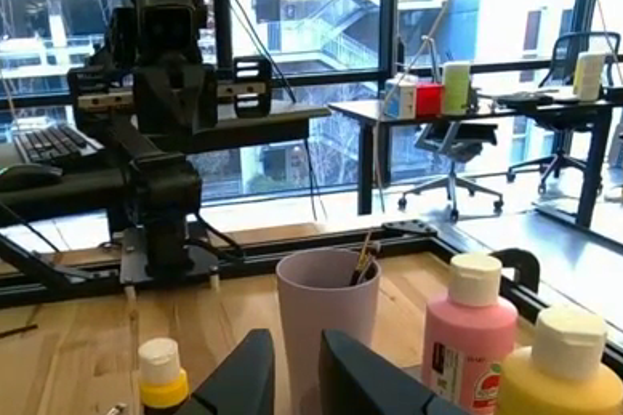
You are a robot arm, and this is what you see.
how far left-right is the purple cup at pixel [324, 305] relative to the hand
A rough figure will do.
right by 4 cm
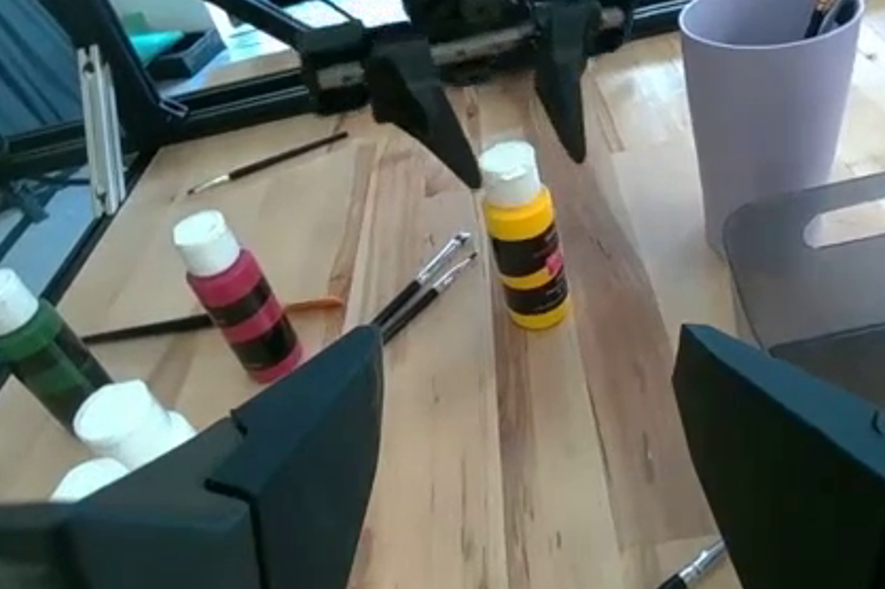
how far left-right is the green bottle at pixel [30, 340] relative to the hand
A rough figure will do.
left by 23 cm
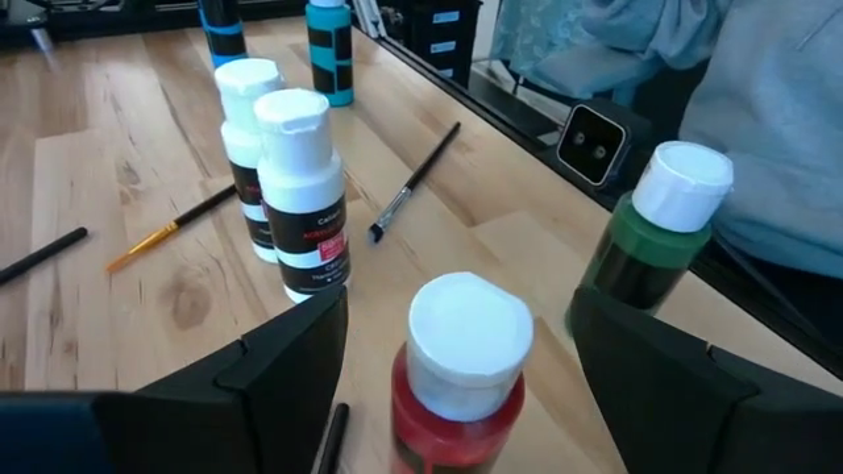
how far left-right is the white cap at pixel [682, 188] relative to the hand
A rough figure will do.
right by 7 cm
